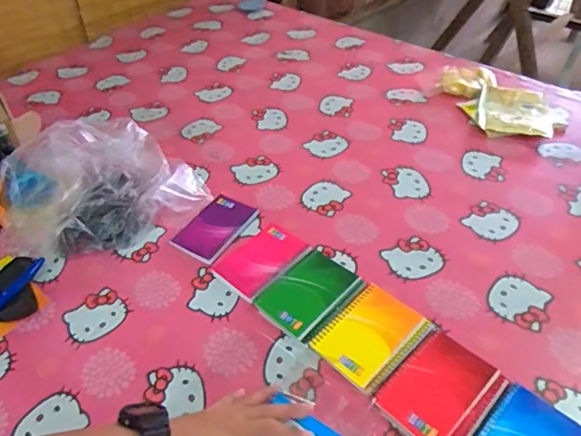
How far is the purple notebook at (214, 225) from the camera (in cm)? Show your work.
Edges: (239, 201), (188, 254)
Physical span ≈ 11.7 cm
Span in pixels = √((239 - 188)² + (254 - 201)²) = 74 px
Focal length ≈ 490 px
Depth = focal length × physical span / span in pixels = 490 × 11.7 / 74 = 77.5 cm
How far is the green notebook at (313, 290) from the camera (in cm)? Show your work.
Edges: (272, 323), (336, 262)
Physical span ≈ 12.1 cm
Span in pixels = √((336 - 272)² + (323 - 262)²) = 88 px
Depth = focal length × physical span / span in pixels = 490 × 12.1 / 88 = 67.4 cm
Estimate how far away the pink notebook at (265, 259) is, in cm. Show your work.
Edges: (228, 285), (288, 232)
Physical span ≈ 11.8 cm
Span in pixels = √((288 - 228)² + (285 - 232)²) = 80 px
Depth = focal length × physical span / span in pixels = 490 × 11.8 / 80 = 72.3 cm
